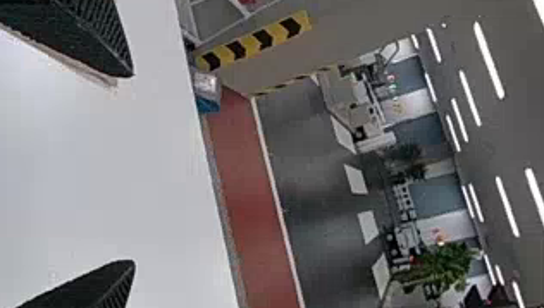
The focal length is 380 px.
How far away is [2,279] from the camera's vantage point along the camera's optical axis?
296mm

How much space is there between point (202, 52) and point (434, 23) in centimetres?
164.4

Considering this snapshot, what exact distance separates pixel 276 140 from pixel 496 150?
544.0 centimetres

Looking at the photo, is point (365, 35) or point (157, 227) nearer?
point (157, 227)

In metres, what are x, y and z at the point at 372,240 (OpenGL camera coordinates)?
(1.936, -1.656, -7.070)

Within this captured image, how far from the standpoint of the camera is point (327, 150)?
226.82 inches

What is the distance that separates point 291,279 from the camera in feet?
9.708

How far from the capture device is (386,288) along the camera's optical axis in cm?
683.2

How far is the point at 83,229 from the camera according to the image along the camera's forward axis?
379 mm

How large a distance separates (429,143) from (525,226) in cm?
612.9

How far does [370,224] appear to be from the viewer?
23.973ft

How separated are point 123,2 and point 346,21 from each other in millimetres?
2015

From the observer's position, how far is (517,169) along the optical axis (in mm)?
6026

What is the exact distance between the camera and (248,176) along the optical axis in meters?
2.807

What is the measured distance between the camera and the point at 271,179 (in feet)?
10.528

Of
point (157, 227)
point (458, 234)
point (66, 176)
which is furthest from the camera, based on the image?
point (458, 234)

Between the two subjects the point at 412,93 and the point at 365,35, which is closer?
the point at 365,35

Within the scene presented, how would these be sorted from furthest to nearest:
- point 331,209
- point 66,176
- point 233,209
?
1. point 331,209
2. point 233,209
3. point 66,176

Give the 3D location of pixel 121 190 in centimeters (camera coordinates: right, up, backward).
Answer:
(-17.7, -4.3, -44.3)

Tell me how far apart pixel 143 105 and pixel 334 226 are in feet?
14.475

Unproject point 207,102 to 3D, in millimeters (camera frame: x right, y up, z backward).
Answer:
(-400, 319, -2351)

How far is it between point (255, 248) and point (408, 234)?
728.3 centimetres

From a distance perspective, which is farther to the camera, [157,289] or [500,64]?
[500,64]
